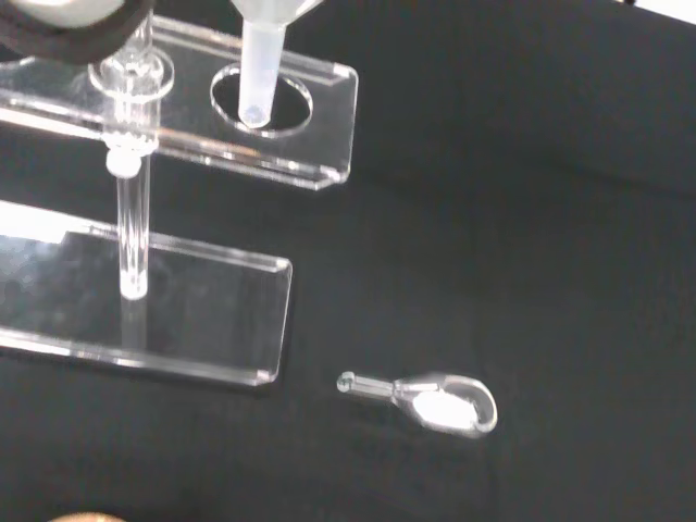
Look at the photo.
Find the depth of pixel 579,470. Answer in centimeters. 44.7
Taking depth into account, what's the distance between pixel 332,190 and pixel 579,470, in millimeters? 272
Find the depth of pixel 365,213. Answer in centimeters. 52.8
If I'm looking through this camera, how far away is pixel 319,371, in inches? 17.2
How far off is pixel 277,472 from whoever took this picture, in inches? 15.4
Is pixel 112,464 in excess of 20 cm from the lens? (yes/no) Yes
